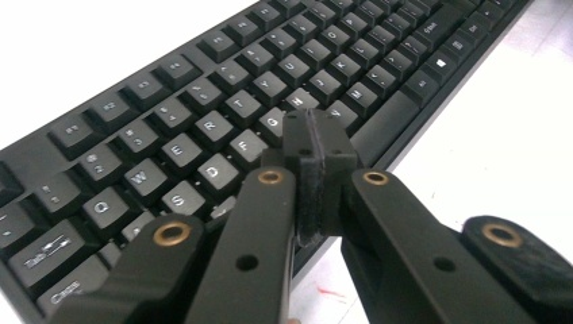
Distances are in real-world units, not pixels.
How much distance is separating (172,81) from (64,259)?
0.298ft

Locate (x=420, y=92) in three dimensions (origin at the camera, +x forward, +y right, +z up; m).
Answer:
(0.166, 0.076, 0.040)

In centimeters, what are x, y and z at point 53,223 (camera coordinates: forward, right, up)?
(11.6, -9.3, -2.5)

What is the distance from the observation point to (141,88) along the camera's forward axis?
0.471 feet

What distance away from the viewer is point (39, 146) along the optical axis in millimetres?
128

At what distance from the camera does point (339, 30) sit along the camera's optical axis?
7.00 inches

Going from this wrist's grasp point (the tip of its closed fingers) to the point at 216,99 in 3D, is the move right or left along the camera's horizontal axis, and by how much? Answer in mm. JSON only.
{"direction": "left", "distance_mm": 40}

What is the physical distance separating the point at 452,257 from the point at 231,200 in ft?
0.292

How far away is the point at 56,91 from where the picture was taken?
161mm

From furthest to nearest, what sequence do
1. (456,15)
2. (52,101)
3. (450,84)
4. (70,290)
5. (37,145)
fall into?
(456,15)
(450,84)
(52,101)
(37,145)
(70,290)

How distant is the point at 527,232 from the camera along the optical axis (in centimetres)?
6.3

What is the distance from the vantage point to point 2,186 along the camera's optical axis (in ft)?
0.382

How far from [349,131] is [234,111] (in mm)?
59

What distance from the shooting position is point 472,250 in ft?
0.204

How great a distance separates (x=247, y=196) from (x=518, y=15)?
0.270 meters

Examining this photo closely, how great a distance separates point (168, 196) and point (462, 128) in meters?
0.174

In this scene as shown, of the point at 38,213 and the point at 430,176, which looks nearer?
the point at 38,213

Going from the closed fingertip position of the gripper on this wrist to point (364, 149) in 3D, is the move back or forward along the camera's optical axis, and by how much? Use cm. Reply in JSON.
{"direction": "forward", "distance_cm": 3.8}

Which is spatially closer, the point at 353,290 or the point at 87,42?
the point at 353,290

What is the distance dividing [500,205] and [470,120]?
5.6 cm

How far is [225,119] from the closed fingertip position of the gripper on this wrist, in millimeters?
51

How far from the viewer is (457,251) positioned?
0.056 m

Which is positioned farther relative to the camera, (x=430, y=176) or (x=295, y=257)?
(x=430, y=176)

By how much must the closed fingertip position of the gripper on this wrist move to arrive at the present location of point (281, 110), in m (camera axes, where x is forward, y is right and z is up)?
(0.045, -0.007, 0.022)

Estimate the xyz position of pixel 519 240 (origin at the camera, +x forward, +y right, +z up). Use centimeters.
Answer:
(6.1, 4.9, -1.6)

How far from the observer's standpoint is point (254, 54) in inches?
6.34

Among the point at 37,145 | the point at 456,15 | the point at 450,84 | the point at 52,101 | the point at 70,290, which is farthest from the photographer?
the point at 456,15
